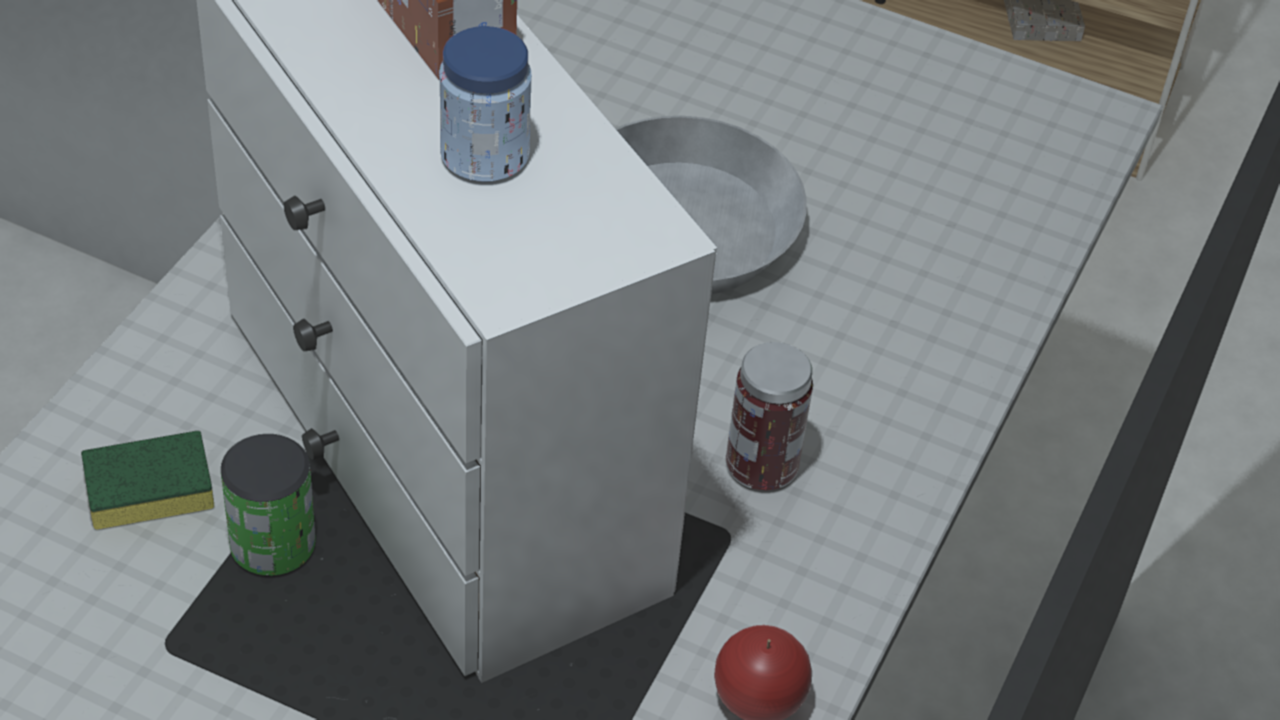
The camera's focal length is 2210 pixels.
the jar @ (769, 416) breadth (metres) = 0.07
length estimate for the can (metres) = 0.13
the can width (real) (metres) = 0.07
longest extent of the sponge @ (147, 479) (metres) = 0.10
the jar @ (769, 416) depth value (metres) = 1.92
